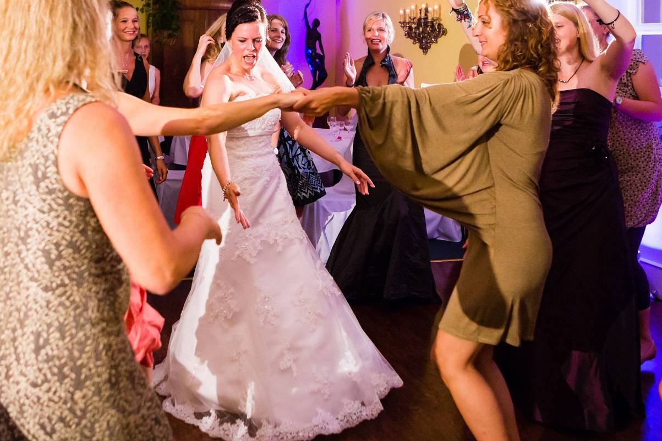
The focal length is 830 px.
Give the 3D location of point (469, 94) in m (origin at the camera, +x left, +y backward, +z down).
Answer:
(-0.37, -2.21, -0.34)

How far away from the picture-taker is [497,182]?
90.4 inches

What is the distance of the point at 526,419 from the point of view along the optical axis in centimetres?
318

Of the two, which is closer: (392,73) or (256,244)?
(256,244)

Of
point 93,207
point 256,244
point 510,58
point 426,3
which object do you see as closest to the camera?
point 93,207

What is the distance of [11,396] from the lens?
1343 millimetres

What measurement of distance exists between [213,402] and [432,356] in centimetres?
104

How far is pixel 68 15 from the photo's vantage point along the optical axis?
135 centimetres

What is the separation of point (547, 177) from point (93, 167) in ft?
7.27

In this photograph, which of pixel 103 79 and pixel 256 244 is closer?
pixel 103 79

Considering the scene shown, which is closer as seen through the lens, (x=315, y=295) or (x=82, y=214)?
(x=82, y=214)

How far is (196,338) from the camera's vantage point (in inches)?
125

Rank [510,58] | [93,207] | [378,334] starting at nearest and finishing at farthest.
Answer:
[93,207] → [510,58] → [378,334]

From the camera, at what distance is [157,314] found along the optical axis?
6.09 feet

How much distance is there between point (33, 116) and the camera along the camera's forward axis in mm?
1329

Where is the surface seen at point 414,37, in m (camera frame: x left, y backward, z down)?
(-0.78, -7.81, -1.73)

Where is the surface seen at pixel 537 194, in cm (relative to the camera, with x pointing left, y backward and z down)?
(-62, -250, -8)

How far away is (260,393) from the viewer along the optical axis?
3.00 meters

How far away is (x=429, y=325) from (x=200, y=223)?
3.14 m

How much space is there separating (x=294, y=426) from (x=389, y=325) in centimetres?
154

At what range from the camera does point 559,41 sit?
3272 millimetres

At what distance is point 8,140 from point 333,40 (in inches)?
362

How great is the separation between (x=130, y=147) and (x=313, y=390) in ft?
6.26
